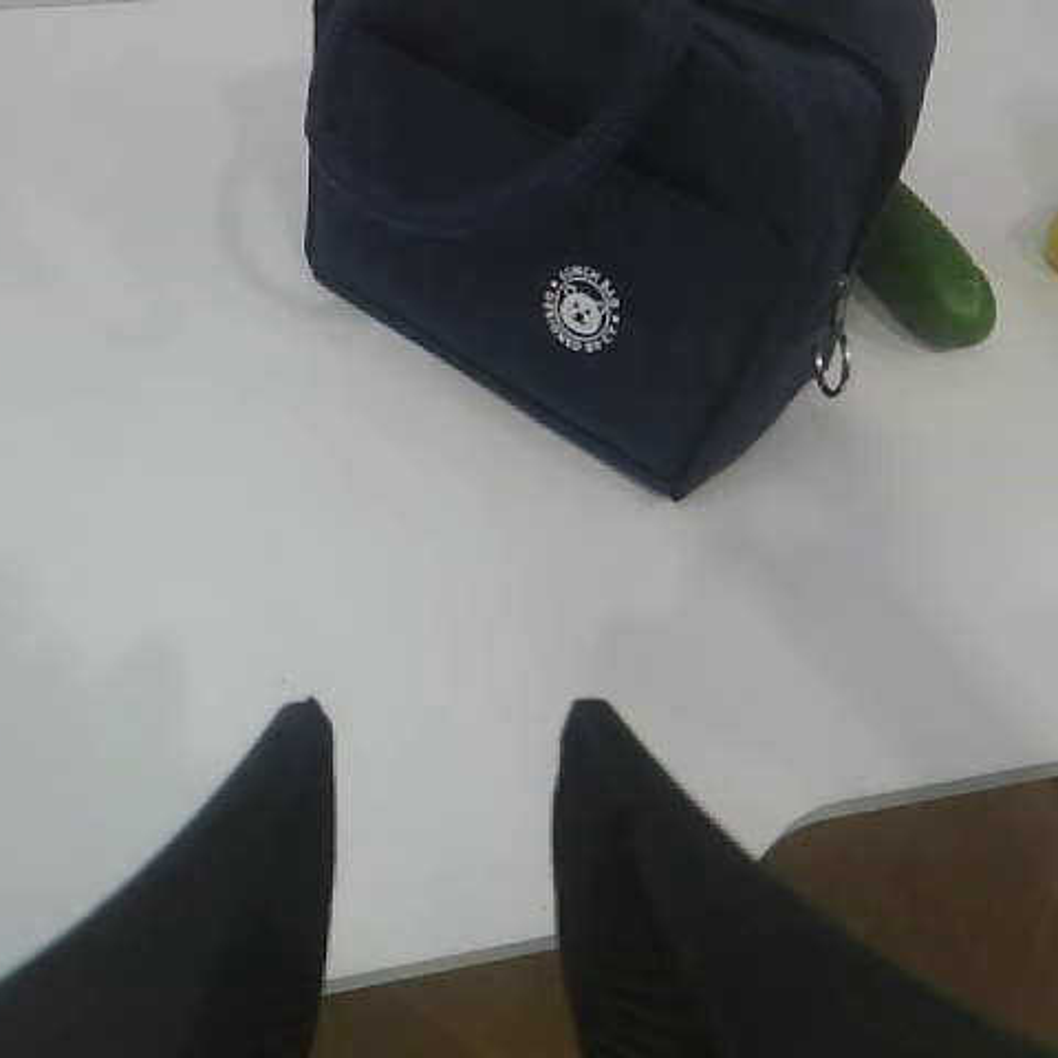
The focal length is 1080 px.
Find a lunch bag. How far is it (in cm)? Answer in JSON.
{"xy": [607, 203], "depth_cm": 37.4}
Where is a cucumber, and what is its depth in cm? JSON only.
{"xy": [915, 263], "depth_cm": 50.2}
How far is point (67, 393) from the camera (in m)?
0.47
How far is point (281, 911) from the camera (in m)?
0.09
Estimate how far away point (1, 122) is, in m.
0.59
